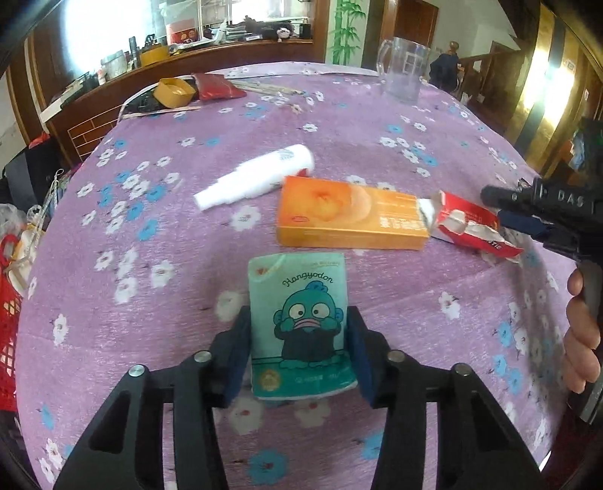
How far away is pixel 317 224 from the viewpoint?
0.452 ft

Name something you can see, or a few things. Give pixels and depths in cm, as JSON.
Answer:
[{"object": "purple tablecloth", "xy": [377, 124], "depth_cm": 28.5}, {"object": "teal tissue pack", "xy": [302, 324], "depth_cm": 10.2}, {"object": "orange box", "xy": [351, 215], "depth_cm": 14.2}]

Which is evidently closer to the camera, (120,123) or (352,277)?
(352,277)

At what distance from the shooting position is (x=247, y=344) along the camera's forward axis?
9.6cm

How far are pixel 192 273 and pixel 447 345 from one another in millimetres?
172

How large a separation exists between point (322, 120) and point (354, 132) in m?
0.05

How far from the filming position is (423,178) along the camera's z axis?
0.705ft

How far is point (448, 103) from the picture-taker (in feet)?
1.41

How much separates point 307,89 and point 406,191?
0.32m

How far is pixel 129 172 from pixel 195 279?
0.19 metres

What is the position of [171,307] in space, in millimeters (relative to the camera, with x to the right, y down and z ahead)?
(-80, 35, 125)

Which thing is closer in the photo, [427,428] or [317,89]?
[427,428]

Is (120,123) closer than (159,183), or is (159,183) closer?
(159,183)

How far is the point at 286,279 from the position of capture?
0.369ft

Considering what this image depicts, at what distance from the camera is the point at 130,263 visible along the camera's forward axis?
139 millimetres

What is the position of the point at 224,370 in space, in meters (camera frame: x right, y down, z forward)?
(-0.026, 0.042, 0.070)

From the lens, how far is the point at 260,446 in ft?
0.28

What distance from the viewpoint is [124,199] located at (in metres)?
0.18
